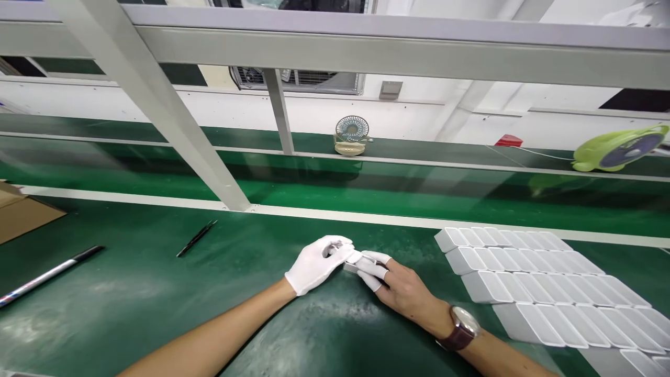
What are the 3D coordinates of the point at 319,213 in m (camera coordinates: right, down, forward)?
(-0.056, 0.096, 0.512)

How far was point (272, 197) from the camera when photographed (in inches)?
21.15

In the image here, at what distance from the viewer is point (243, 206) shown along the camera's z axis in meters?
0.476

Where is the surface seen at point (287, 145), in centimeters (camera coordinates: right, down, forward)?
(-23.2, -27.0, 75.4)

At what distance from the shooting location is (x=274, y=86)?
544 mm

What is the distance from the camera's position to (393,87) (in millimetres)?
1681

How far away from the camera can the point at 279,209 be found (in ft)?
1.636

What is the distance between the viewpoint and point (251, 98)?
199.2 cm

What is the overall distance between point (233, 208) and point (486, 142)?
271.8 cm

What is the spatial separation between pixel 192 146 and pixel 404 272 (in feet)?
1.524

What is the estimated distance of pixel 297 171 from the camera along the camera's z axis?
3.033 feet

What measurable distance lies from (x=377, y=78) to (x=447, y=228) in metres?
2.032

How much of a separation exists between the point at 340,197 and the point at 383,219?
0.169 metres

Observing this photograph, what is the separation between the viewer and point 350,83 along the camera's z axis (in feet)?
5.792

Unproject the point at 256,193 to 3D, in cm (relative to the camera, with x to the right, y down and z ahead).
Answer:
(-26.6, 1.6, 53.9)

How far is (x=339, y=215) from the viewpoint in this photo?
0.497m

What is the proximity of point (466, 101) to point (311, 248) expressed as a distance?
7.418 ft
